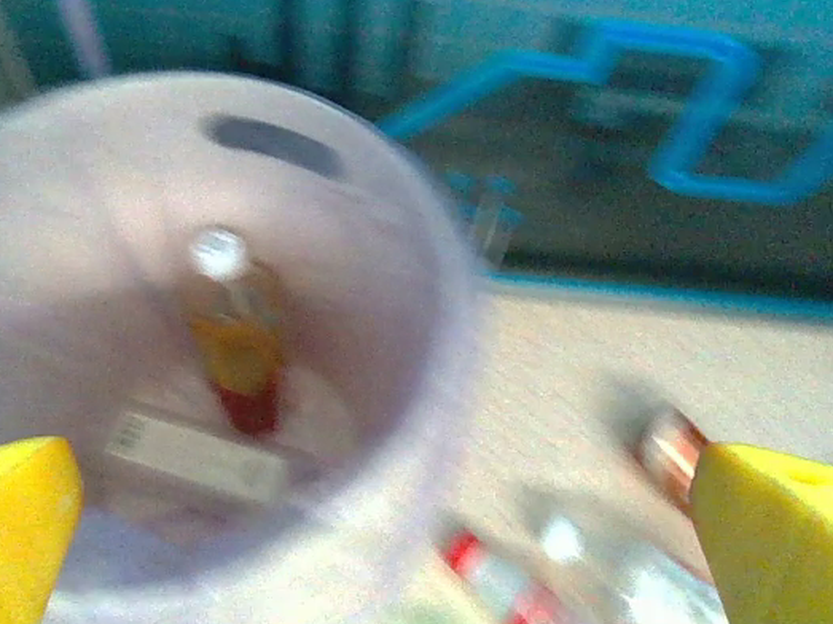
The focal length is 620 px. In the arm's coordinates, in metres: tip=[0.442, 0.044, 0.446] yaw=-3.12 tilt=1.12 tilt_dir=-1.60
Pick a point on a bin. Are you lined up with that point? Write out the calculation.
Bin: pixel (56, 250)
Going straight down, the gripper lands at: (334, 608)
Error right in the picture ≈ -0.177 m
Error up in the picture ≈ 0.194 m
Picture right, in the arm's axes = (cos(yaw), sin(yaw)) = (cos(-3.12), sin(-3.12)) = (-1.000, -0.022)
Picture up, in the arm's axes = (-sin(yaw), cos(yaw)) = (0.022, -1.000)
Move = error right × picture right + error up × picture up = -0.177 × (-1.000, -0.022) + 0.194 × (0.022, -1.000) = (0.181, -0.190) m
Goal = tip + move = (0.442, 0.044) + (0.181, -0.190) = (0.623, -0.146) m
Distance to move = √(0.181² + (-0.190)²) = 0.262 m
Lined up (within 0.02 m)? 0.262 ≥ 0.02, so no
